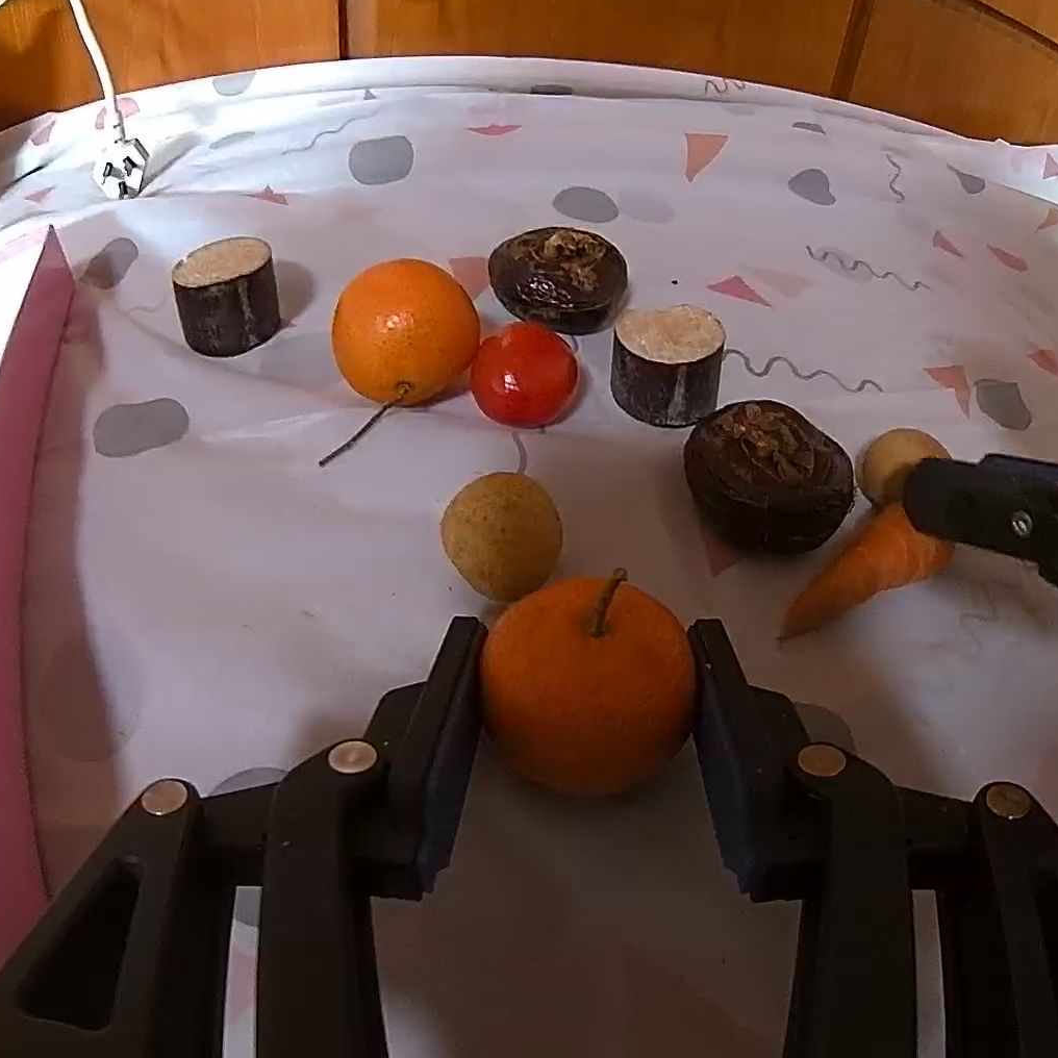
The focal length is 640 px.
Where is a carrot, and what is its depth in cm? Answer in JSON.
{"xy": [860, 570], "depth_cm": 14.0}
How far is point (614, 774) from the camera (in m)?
0.09
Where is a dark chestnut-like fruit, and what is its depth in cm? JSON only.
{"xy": [769, 475], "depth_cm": 14.7}
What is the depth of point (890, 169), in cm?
32.9
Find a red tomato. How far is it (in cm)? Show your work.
Location: (523, 388)
Endpoints: (472, 362), (577, 390)
Apparent size = √((577 - 472)² + (390 - 362)²) = 109 px
Real size ≈ 2.9 cm
Depth = focal length × real size / apparent size = 640 × 2.9 / 109 = 17.0 cm
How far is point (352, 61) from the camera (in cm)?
33.8
